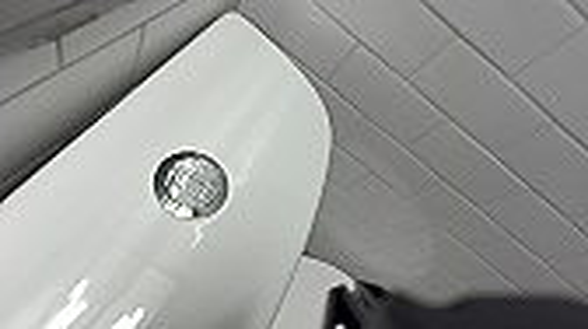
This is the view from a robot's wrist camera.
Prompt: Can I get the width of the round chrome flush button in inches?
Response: 2.1 inches

